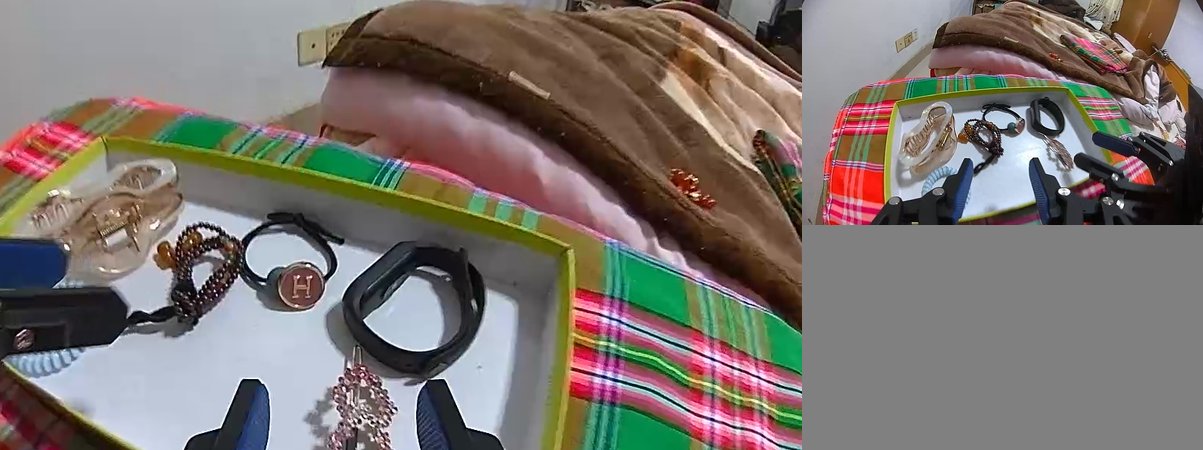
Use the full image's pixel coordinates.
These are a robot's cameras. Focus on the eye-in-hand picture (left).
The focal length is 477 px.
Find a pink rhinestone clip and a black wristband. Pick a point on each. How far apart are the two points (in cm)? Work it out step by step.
Pink rhinestone clip: pixel (359, 433), depth ~ 17.0 cm
Black wristband: pixel (413, 309), depth ~ 21.2 cm
Difference across the image ~ 5.0 cm
Depth difference = 21.2 - 17.0 = 4.2 cm
Straight-line distance = sqrt(difference across the image**2 + depth difference**2) = sqrt(5.0**2 + 4.2**2) = 6.5 cm
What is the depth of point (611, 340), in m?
0.199
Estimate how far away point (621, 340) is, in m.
0.199
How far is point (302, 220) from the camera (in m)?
0.245
